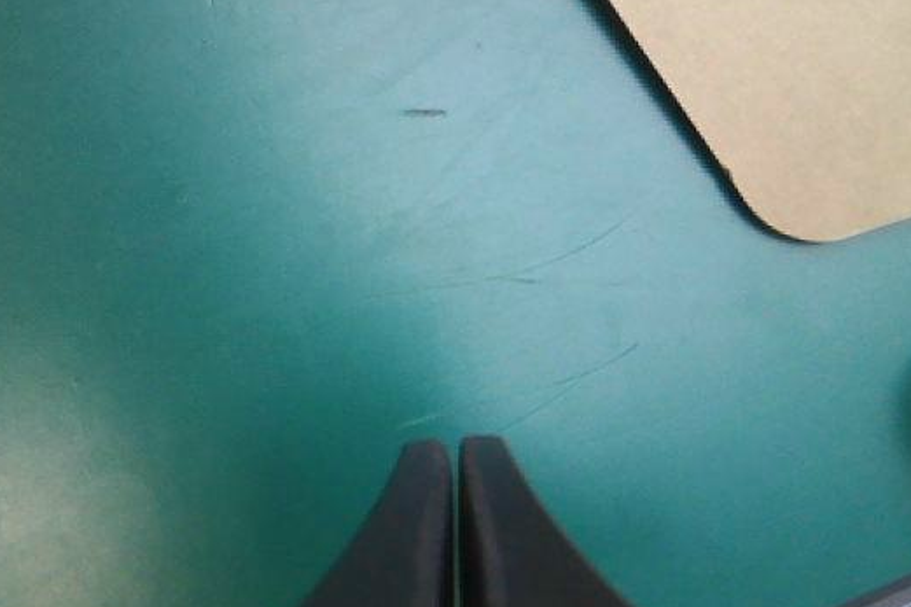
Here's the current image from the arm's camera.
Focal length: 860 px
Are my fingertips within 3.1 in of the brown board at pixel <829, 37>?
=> no
